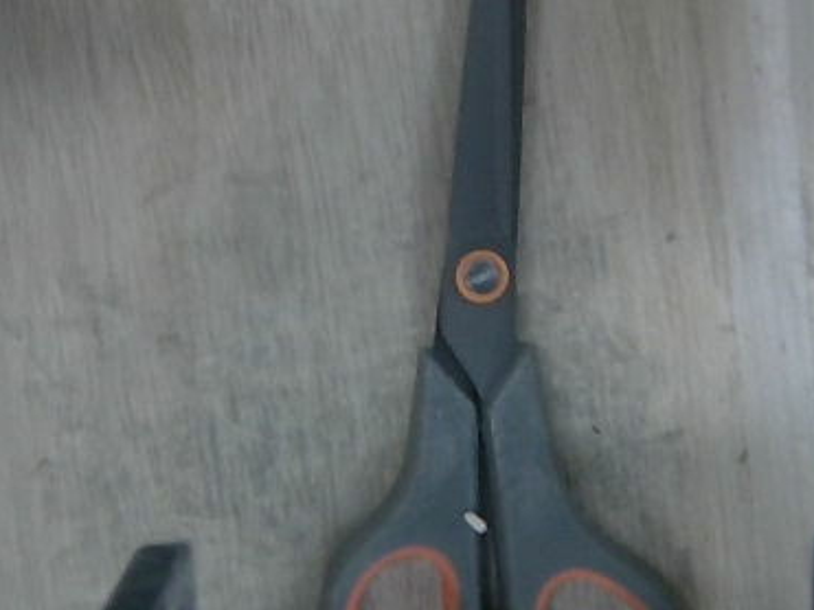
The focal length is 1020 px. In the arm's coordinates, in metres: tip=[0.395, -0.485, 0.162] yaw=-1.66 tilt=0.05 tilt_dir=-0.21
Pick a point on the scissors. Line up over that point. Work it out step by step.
Scissors: pixel (477, 507)
Spot straight below the gripper: (483, 480)
Gap right in the image ≈ -0.002 m
Gap up in the image ≈ -0.005 m
Image right, in the arm's axes = (cos(yaw), sin(yaw)) = (cos(-1.66), sin(-1.66)) = (-0.089, -0.996)
Image up, in the arm's axes = (-sin(yaw), cos(yaw)) = (0.996, -0.089)
Move = gap right × image right + gap up × image up = -0.002 × (-0.089, -0.996) + (-0.005) × (0.996, -0.089) = (-0.005, 0.002) m
Target = tip + move = (0.395, -0.485) + (-0.005, 0.002) = (0.390, -0.483) m
Distance to move = √((-0.005)² + 0.002²) = 0.005 m
Lined up already (within 0.02 m)? 0.005 < 0.02, so yes
